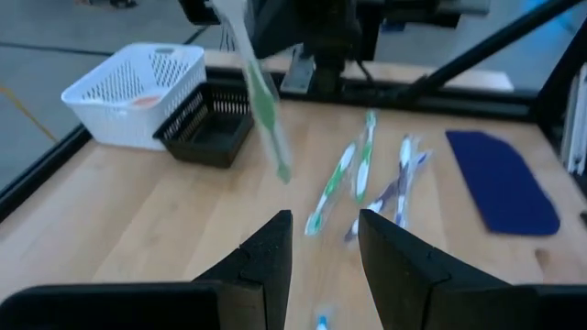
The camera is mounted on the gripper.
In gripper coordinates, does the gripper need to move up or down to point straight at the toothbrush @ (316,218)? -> The gripper should go down.
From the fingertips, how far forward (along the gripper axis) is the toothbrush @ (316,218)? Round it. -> 22cm in the pointing direction.
